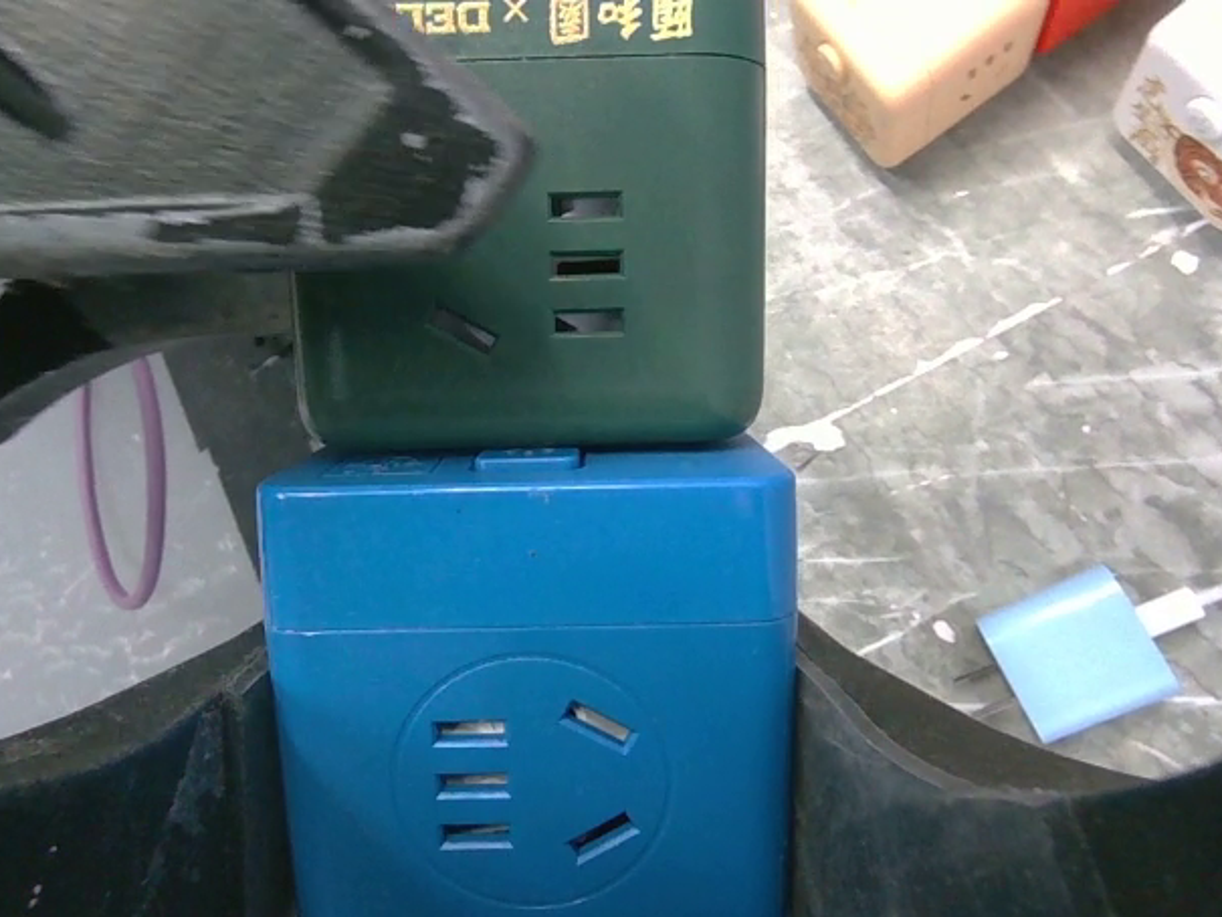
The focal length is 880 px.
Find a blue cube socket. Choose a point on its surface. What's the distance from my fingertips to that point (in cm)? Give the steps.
Where the fingertips would meet: at (551, 591), depth ≈ 14.9 cm
Blue cube socket: at (530, 600), depth ≈ 9.5 cm
Ahead = object depth - fingertip depth = 9.5 - 14.9 = -5.4 cm
Right of the fingertips ≈ 0.0 cm
Down from the fingertips ≈ -0.6 cm
Total distance = √(ahead² + right² + down²) = √((-5.4)² + 0.0² + (-0.6)²) = 5.4 cm
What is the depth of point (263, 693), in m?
0.10
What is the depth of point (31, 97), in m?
0.07
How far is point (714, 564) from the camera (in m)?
0.09
